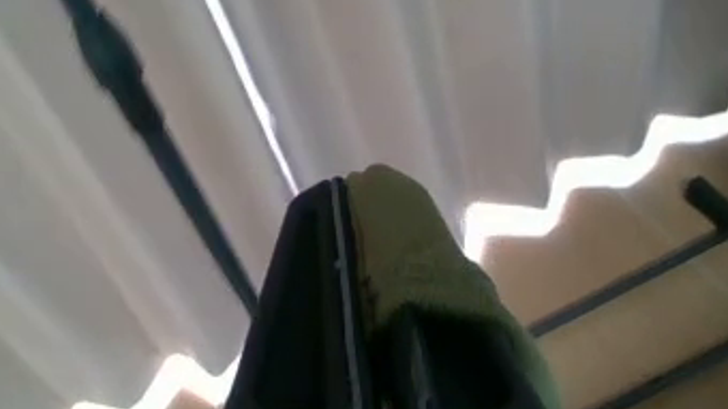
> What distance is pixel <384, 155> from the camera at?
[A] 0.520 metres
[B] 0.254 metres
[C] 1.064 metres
C
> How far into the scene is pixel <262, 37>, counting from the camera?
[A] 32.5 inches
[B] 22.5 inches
A
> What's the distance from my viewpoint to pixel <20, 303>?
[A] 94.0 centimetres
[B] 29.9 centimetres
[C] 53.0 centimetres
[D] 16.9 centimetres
A
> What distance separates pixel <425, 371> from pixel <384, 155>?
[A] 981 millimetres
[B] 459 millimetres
A
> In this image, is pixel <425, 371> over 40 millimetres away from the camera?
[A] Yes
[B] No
A
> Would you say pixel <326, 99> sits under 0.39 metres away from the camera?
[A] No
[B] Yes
A
